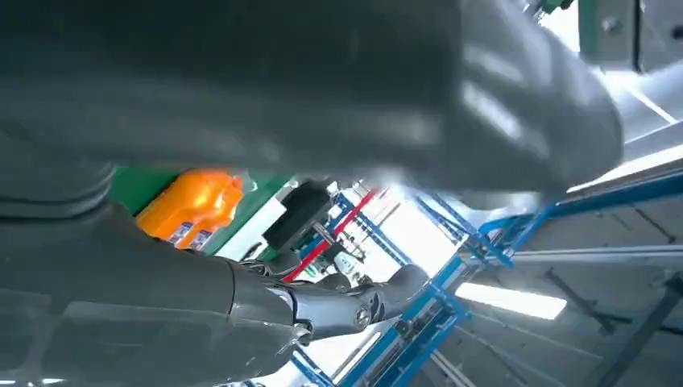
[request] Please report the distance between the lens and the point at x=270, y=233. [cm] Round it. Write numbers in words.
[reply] one hundred twelve centimetres
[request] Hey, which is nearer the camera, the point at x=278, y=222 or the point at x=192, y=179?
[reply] the point at x=192, y=179
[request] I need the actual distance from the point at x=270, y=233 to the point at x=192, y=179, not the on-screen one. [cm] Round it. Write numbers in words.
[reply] sixty-four centimetres
